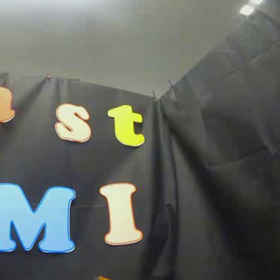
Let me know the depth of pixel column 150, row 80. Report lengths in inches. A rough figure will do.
~118 in
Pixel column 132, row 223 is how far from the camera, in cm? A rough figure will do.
~101 cm
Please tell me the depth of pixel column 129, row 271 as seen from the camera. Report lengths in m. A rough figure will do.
~0.90 m
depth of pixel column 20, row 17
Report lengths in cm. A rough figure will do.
~192 cm
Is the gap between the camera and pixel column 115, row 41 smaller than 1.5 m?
No
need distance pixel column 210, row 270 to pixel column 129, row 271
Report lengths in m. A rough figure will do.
~0.36 m
